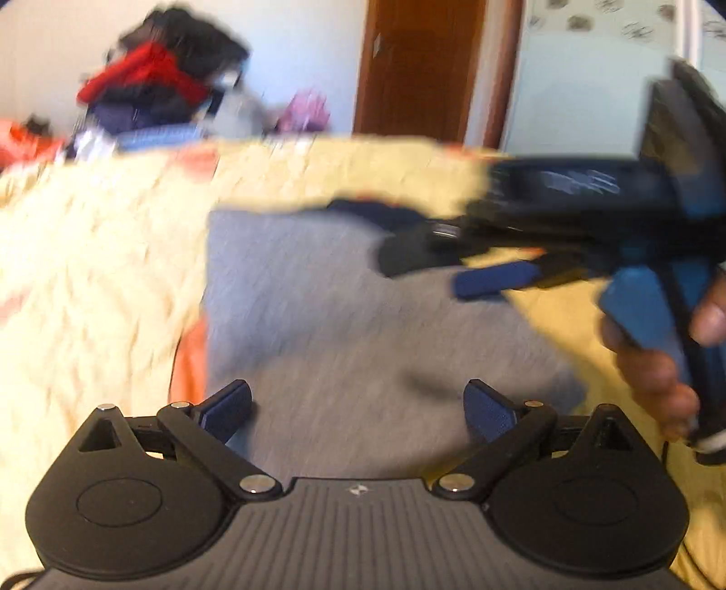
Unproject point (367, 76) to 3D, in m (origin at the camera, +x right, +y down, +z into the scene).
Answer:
(0.073, -1.526, 1.938)

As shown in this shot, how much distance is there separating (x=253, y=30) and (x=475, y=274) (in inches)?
91.06

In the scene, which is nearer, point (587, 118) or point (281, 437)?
point (281, 437)

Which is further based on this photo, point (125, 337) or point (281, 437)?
point (125, 337)

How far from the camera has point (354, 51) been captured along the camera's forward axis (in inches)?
71.94

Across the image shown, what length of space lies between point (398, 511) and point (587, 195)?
91 mm

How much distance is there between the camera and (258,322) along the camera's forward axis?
159 millimetres

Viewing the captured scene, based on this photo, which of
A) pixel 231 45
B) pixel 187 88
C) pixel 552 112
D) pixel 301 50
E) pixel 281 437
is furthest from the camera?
pixel 301 50

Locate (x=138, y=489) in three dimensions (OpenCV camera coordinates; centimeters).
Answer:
(-4.3, 3.7, 4.9)

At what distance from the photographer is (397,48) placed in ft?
6.033

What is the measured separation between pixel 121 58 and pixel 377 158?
153.5cm

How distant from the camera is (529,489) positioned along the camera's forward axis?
5.3 centimetres

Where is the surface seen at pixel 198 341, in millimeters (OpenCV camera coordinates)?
(-96, 24, 189)

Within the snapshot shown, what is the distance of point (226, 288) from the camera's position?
0.561ft

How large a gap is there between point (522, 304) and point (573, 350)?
58 mm

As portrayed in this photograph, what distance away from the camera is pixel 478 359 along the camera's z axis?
0.155 meters

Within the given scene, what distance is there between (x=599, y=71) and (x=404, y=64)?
1.572 metres

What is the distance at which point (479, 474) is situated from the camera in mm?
62

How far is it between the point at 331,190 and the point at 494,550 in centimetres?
40.7

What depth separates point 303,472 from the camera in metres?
0.117

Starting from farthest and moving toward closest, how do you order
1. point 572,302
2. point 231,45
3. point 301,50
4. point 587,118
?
1. point 301,50
2. point 231,45
3. point 587,118
4. point 572,302

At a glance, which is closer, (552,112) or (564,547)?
(564,547)

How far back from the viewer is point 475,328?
16.9cm
